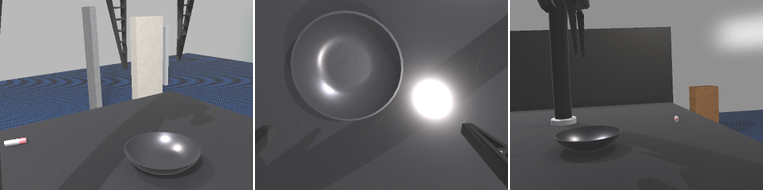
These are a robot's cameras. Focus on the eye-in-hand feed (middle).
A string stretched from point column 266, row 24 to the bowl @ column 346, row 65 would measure 130 mm.
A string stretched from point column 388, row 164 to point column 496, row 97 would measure 222 mm.
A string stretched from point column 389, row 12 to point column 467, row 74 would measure 158 mm.
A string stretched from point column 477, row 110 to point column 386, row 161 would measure 184 mm.
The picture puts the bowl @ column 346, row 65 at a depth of 326 mm.
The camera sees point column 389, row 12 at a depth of 307 mm.
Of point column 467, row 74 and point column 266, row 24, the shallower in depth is point column 266, row 24.
